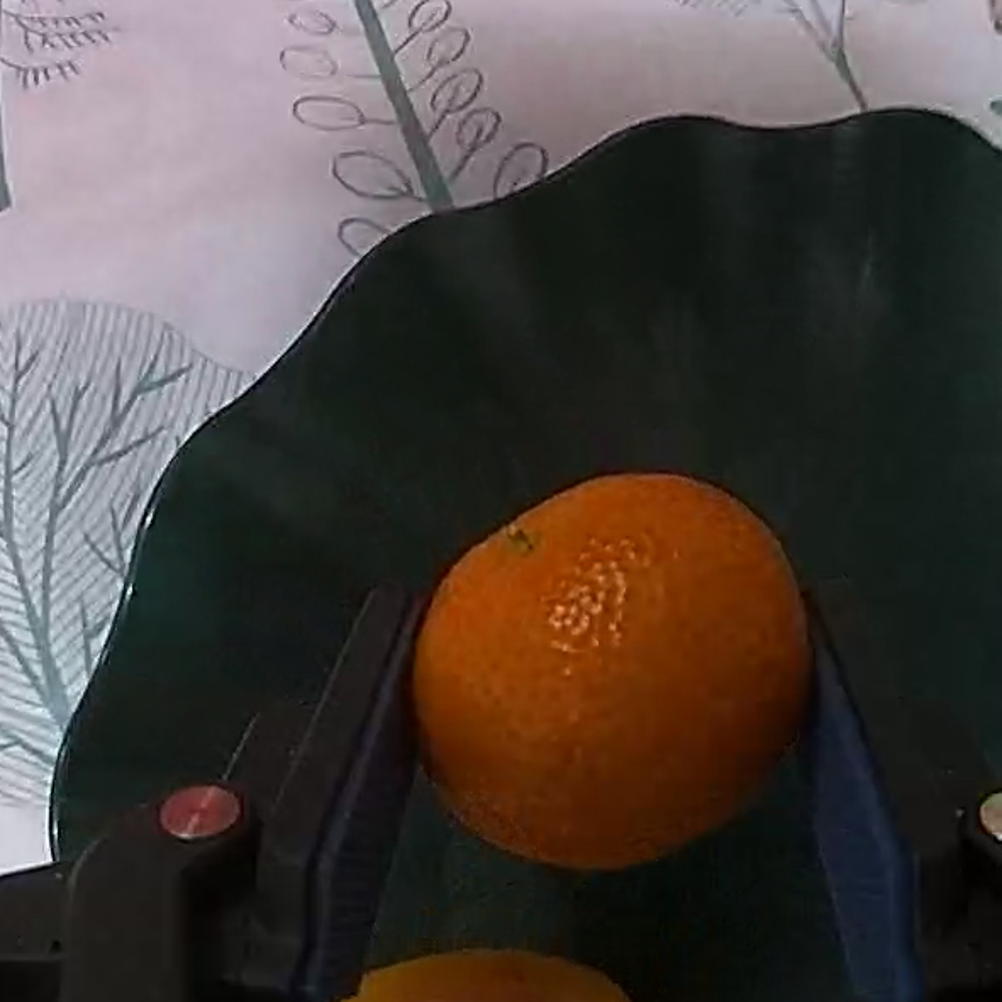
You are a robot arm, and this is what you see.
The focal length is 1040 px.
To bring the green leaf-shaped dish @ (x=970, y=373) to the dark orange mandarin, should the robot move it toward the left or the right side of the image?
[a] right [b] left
[b] left
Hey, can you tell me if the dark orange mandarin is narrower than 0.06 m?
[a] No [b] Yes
[b] Yes
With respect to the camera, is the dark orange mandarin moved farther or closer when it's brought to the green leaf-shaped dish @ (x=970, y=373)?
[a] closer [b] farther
[b] farther
